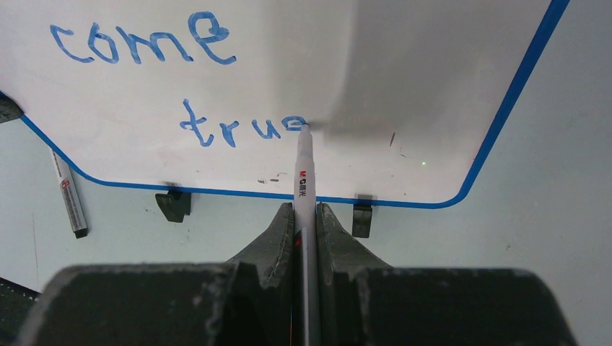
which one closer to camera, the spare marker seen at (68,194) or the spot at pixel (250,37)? I'd say the spot at pixel (250,37).
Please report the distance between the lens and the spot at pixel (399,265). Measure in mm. 244 millimeters from the camera.
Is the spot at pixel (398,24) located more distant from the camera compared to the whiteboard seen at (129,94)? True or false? false
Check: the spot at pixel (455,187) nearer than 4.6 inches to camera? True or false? false
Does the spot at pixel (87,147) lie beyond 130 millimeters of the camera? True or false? true
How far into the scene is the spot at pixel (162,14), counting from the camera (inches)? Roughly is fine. The camera is 5 inches from the spot at pixel (162,14).
